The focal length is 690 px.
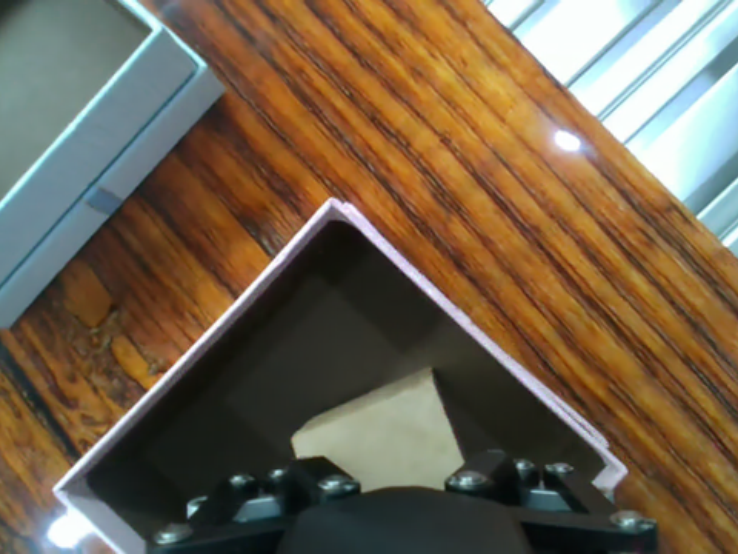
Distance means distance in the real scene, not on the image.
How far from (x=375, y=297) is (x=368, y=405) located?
0.242ft

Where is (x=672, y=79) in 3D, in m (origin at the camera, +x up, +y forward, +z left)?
(0.095, 0.326, -0.146)

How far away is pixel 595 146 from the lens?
326 mm

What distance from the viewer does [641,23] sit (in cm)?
32.9

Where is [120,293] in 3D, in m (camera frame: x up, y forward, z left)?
(-0.008, 0.340, 0.118)

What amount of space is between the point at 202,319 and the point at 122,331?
0.04m

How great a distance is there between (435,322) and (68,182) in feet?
0.55

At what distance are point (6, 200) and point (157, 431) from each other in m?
0.12

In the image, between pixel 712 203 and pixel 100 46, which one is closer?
pixel 712 203

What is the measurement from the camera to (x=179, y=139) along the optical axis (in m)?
0.34

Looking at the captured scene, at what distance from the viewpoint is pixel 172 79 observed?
299 millimetres

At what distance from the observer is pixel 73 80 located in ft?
1.13

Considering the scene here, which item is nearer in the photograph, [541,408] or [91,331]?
[541,408]

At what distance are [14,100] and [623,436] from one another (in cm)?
32.8

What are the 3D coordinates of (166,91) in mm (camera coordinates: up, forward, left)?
(79, 303, 86)

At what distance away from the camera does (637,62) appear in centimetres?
32.8

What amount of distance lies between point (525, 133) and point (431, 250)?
0.237ft

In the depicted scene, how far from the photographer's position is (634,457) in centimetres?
31.5

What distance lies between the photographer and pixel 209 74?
1.043 ft

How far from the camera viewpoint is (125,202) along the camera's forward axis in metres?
0.34
